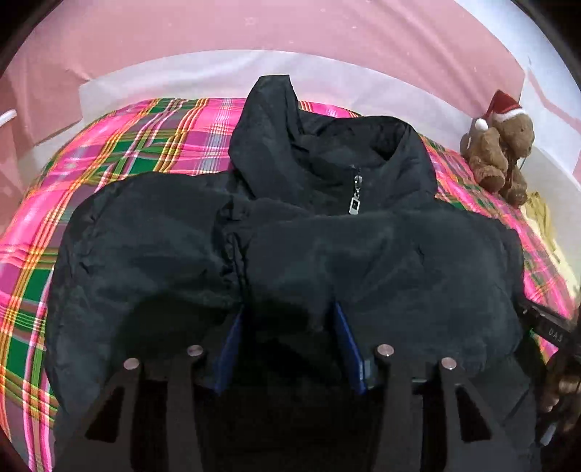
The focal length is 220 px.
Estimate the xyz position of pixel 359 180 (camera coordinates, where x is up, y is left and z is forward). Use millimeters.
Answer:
(67, -71, 204)

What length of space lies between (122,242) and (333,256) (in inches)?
4.77

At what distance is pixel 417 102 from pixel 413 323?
2.479ft

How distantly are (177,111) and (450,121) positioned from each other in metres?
0.885

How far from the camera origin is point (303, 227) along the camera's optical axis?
132 millimetres

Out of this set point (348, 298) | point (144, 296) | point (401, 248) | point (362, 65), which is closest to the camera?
point (144, 296)

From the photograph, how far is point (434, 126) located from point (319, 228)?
2.654ft

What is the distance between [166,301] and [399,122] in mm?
371

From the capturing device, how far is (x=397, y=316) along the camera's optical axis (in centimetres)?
11.8

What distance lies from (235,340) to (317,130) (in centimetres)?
31.5

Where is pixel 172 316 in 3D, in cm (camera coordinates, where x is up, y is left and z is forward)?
(-3.3, 5.7, 9.7)

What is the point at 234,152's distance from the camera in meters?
0.206

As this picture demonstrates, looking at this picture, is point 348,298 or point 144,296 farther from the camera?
point 348,298

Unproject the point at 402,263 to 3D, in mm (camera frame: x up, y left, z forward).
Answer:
(-9, -77, 136)

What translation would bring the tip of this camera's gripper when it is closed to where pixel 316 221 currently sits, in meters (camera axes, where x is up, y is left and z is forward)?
(0.052, -0.018, 0.006)

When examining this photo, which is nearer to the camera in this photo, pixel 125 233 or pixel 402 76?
pixel 125 233

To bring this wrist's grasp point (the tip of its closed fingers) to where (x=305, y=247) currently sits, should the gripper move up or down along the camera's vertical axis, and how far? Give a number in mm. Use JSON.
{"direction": "up", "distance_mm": 36}

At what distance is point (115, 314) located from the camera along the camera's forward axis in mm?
86

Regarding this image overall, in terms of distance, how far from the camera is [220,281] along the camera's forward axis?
0.373 feet

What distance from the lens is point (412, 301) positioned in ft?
0.411

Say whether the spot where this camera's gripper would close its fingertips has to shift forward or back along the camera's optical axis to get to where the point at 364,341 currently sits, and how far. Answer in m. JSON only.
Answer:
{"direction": "back", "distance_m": 0.052}

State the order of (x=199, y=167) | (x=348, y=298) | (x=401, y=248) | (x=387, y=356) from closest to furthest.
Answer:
(x=387, y=356)
(x=348, y=298)
(x=401, y=248)
(x=199, y=167)

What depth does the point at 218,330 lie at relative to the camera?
0.087 meters

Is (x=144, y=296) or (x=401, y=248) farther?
(x=401, y=248)

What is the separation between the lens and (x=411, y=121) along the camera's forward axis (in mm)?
582

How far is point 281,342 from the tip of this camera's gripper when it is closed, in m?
0.028

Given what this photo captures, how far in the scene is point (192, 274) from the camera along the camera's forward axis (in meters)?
0.110
